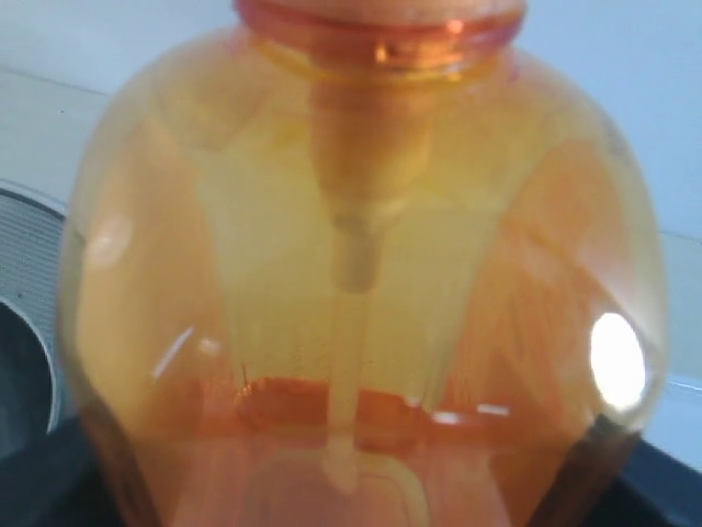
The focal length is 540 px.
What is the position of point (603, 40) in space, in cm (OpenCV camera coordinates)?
(17.4, -13.7, 37.3)

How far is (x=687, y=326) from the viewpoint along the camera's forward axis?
1.223ft

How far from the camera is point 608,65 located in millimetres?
385

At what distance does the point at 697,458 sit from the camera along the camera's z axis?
11.38 inches

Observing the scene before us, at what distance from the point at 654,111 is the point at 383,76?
20.1 centimetres

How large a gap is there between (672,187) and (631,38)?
0.458 feet

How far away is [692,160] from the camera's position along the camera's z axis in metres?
0.42

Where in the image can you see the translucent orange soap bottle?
(362, 276)

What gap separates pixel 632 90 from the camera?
39.4 centimetres

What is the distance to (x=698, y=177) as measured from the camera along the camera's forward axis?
1.425 feet

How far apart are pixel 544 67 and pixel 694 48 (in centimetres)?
9.6

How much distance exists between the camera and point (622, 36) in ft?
1.21

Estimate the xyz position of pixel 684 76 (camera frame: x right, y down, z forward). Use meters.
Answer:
(0.235, -0.115, 0.381)

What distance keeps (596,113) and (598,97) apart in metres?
0.01

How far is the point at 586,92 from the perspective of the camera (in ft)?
1.32
